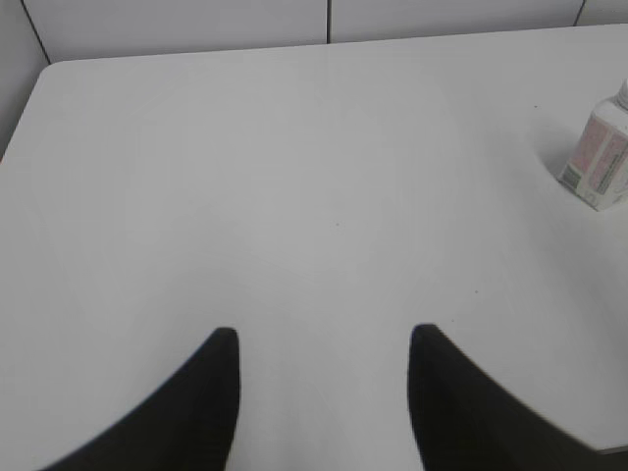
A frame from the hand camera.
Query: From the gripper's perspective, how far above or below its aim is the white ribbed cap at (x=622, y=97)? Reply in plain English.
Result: A correction of 4 cm up.
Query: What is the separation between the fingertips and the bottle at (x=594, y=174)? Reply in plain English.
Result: I'd put it at 30 cm.
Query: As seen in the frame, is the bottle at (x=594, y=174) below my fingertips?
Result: No.
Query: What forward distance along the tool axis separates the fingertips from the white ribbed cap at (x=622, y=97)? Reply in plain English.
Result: About 21 cm along the axis.
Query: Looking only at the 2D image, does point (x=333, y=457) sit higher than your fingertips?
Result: No.
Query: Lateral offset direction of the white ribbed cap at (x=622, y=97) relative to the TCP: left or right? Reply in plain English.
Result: Right, no doubt.
